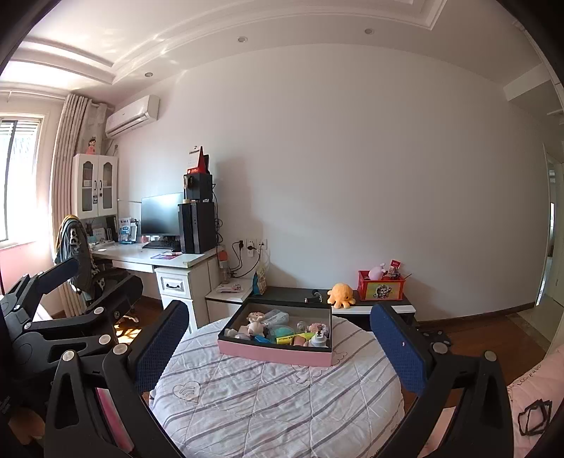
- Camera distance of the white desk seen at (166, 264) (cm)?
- 129.7 cm
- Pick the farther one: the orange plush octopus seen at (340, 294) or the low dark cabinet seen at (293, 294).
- the low dark cabinet
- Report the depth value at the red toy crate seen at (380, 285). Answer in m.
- 1.373 m
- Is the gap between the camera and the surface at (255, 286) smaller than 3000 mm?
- yes
